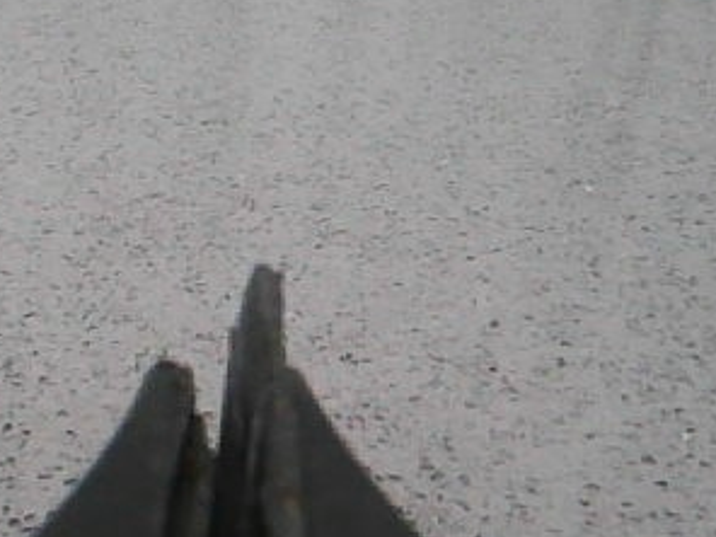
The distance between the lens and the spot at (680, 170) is 38.7 cm.
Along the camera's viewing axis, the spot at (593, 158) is 39.2 cm out.
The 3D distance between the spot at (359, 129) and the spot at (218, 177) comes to 6.2 cm.
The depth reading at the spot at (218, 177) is 35.9 cm.
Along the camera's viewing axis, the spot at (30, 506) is 22.4 cm out.
